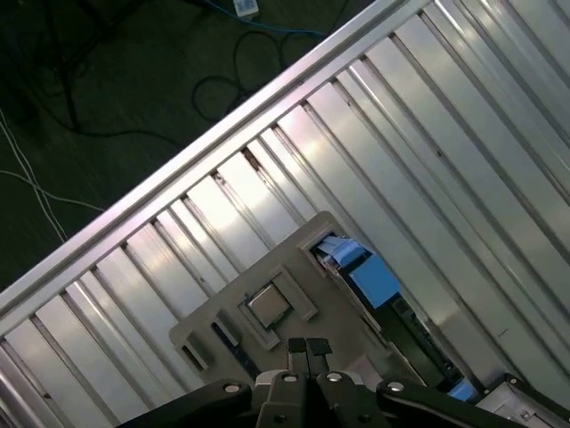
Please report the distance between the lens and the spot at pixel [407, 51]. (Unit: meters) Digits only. 0.377
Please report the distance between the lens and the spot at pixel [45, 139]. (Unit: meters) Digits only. 1.202
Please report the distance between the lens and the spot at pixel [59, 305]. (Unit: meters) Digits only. 0.364
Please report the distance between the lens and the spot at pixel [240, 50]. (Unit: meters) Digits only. 1.215
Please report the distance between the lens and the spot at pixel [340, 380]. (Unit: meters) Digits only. 0.114
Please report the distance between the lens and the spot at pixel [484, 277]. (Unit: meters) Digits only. 0.372
